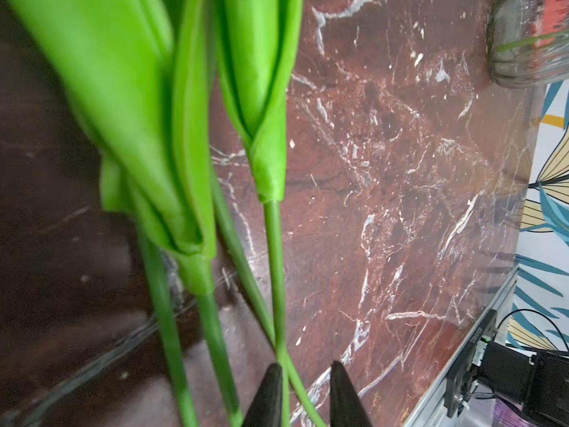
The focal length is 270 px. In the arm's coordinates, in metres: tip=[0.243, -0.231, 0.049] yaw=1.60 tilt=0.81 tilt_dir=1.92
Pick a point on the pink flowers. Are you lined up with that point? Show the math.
Pink flowers: pixel (152, 122)
Where the gripper would land if it went straight down: (249, 327)
Gap right in the image ≈ -0.038 m
Gap up in the image ≈ 0.076 m
Image right, in the arm's axes = (cos(yaw), sin(yaw)) = (cos(1.60), sin(1.60)) = (-0.029, 1.000)
Image up, in the arm's axes = (-sin(yaw), cos(yaw)) = (-1.000, -0.029)
Move = gap right · image right + gap up · image up = -0.038 · (-0.029, 1.000) + 0.076 · (-1.000, -0.029) = (-0.075, -0.040) m
Target = tip + move = (0.243, -0.231) + (-0.075, -0.040) = (0.168, -0.271) m
Length of the move = √((-0.075)² + (-0.040)²) = 0.085 m
Lined up (within 0.02 m)? 0.085 ≥ 0.02, so no
